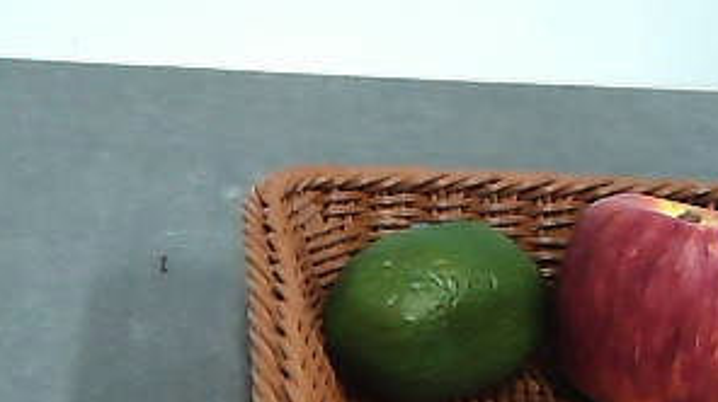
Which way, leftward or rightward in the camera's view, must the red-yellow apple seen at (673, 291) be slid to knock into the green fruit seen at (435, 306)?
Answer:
leftward
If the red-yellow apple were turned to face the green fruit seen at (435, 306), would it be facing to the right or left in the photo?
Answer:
left
